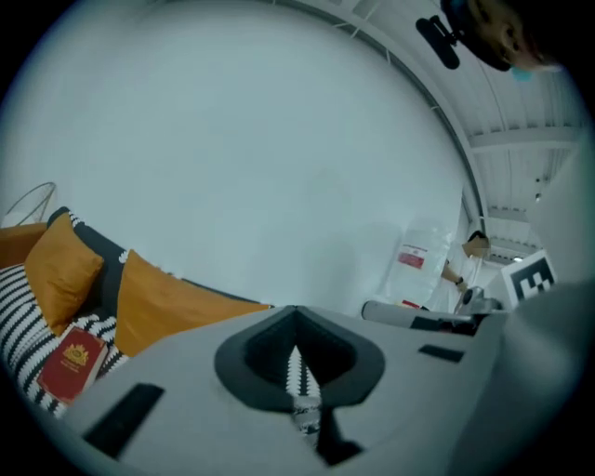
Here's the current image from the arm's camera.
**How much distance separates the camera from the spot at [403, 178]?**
Approximately 69.9 cm.

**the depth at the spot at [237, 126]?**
Its depth is about 46.5 cm.

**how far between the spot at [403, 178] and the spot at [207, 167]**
102.4 cm

